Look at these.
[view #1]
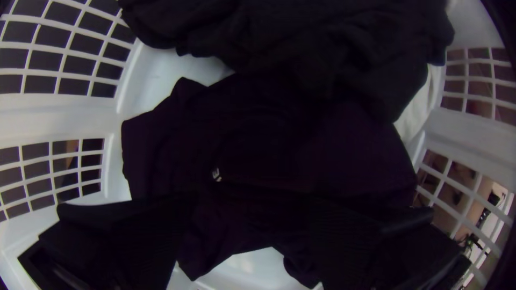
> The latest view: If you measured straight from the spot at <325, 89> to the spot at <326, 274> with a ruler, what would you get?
10.3 cm
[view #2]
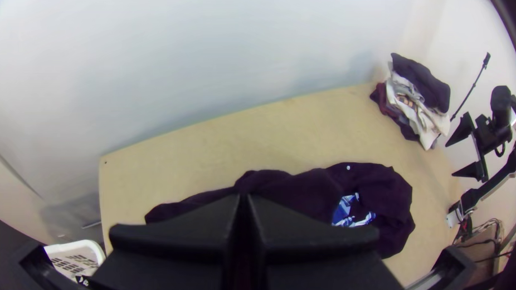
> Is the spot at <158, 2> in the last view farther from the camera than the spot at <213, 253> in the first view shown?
Yes
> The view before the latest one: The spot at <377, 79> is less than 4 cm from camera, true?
No
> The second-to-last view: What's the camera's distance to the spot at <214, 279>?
19.8 cm
